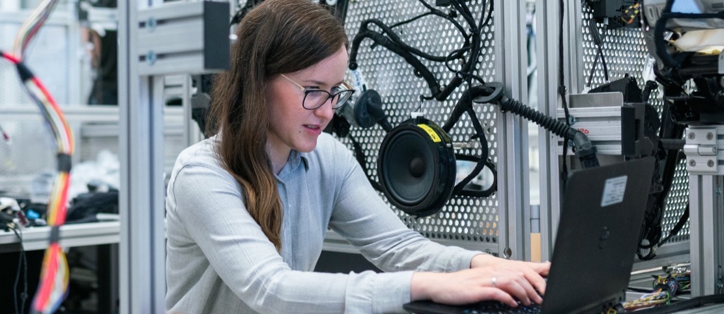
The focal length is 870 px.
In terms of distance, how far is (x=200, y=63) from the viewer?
80 centimetres

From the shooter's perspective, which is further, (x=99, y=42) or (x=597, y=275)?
(x=99, y=42)

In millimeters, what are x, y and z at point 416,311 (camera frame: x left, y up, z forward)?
(-65, -185, 1037)

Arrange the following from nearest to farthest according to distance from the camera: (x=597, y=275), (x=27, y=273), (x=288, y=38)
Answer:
1. (x=597, y=275)
2. (x=288, y=38)
3. (x=27, y=273)

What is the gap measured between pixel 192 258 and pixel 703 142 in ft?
2.62

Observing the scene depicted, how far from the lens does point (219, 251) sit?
1.15 metres

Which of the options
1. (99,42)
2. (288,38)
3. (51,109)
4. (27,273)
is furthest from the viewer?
(99,42)

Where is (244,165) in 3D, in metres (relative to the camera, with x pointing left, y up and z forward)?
(0.18, -0.01, 1.32)

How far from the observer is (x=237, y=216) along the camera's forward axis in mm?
1162

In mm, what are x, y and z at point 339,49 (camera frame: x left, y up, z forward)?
(35, 172, 1386)

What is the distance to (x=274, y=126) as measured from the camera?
1.40m

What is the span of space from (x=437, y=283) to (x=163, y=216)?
0.37 m

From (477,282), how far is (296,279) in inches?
8.9

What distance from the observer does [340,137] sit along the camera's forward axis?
1.87 metres

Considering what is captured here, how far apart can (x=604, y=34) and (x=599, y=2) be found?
7 cm

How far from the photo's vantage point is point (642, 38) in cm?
170

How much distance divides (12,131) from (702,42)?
333 cm

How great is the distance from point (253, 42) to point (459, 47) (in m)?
0.45

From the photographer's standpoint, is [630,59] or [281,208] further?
[630,59]

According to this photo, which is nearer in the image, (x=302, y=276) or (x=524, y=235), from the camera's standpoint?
(x=302, y=276)

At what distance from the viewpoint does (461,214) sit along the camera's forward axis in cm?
165

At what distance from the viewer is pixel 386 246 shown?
4.92 feet

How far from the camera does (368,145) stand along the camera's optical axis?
5.98ft
